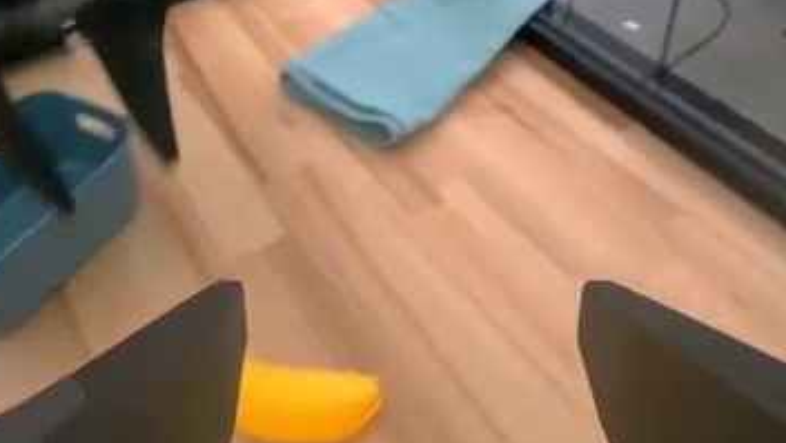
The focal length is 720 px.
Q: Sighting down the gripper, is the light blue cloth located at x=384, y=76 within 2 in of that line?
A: no
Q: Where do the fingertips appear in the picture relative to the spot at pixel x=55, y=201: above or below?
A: below
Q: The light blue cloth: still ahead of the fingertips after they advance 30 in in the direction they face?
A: no
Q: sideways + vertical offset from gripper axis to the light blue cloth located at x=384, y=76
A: 0.4 in to the right, 2.4 in down
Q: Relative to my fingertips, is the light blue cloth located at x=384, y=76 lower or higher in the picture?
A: higher
